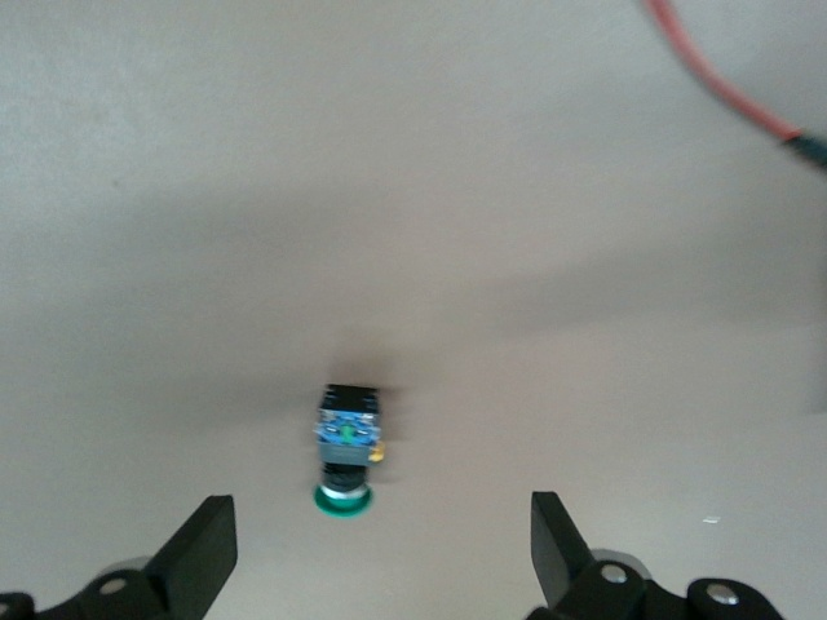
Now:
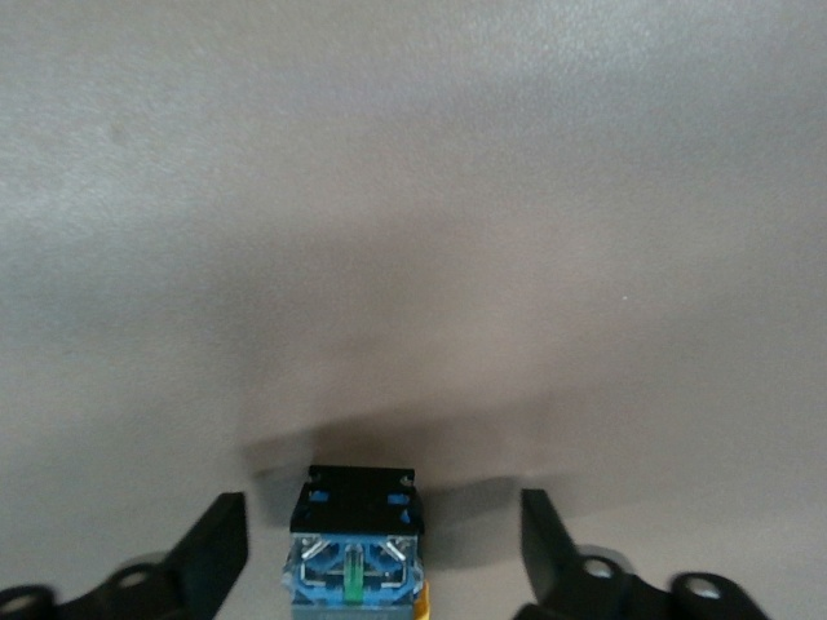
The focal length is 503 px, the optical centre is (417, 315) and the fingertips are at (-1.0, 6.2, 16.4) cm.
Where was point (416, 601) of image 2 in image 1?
[376, 445]
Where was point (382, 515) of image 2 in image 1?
[360, 405]
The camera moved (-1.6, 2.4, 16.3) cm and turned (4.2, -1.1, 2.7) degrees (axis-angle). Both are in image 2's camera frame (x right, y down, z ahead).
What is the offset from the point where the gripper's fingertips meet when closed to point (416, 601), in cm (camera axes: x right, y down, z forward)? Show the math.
Same point in image 1: (376, 445)
Lens distortion: small
With the camera's turn undone = (376, 445) rotated by (-4.2, 1.1, -2.7) degrees = (392, 487)
Disparity in y = 487 - 601 = -114 px
Pixels from centre = 487 - 315 = 172 px
Depth = (focal length · move down - pixels from centre · move ahead) / disparity = (503 · 2.4 - 172 · 16.3) / (-114) = (1207.2 - 2803.6) / (-114) = -1596.4 / (-114) = 14.0 cm
Right of the camera = (x - centre x) · depth / focal length = (416 - 417) · 14.0 / 503 = 0.0 cm
Down from the camera = (y - centre y) · depth / focal length = (601 - 315) · 14.0 / 503 = 8.0 cm
From the fingertips = (right, down, depth) - fingertips = (0.0, 8.0, 14.0) - (-1.0, 6.2, 16.4) = (1.0, 1.8, -2.4) cm
Would the fingertips close on that exact spot? maybe
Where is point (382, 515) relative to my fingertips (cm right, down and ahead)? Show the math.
Same point in image 1: (360, 405)
Lens distortion: small
With the camera's turn undone = (360, 405) rotated by (-4.2, 1.1, -2.7) degrees = (374, 446)
Disparity in y = 446 - 515 = -69 px
Pixels from centre = 446 - 315 = 131 px
Depth = (focal length · move down - pixels from centre · move ahead) / disparity = (503 · 2.4 - 131 · 16.3) / (-69) = (1207.2 - 2135.3) / (-69) = -928.1 / (-69) = 13.5 cm
Right of the camera = (x - centre x) · depth / focal length = (382 - 417) · 13.5 / 503 = -0.9 cm
Down from the camera = (y - centre y) · depth / focal length = (515 - 315) · 13.5 / 503 = 5.4 cm
From the fingertips = (right, down, depth) - fingertips = (-0.9, 5.4, 13.5) - (-1.0, 6.2, 16.4) = (0.1, -0.8, -2.9) cm
Would the fingertips close on that exact spot? maybe
